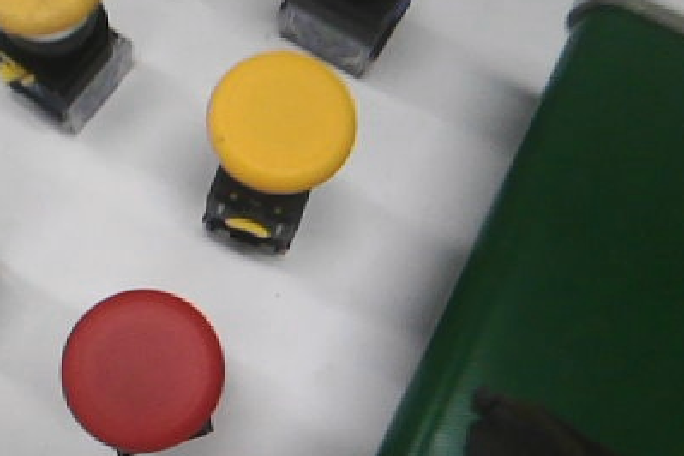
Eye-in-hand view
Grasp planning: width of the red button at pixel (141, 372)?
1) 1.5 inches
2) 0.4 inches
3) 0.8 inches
1)
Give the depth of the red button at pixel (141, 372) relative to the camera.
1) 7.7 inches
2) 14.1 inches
1)
